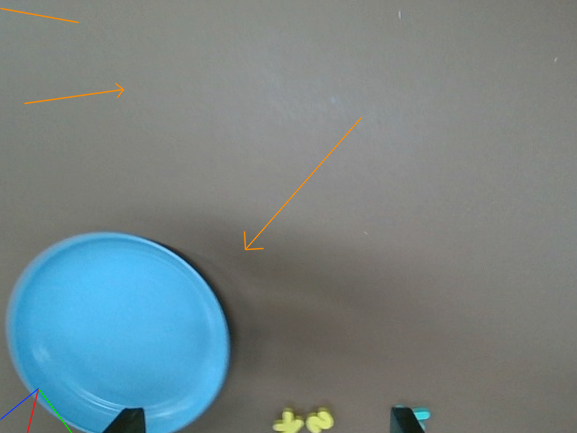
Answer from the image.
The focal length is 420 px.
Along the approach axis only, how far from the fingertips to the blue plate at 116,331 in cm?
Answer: 22.3
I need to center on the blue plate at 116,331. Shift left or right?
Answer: left
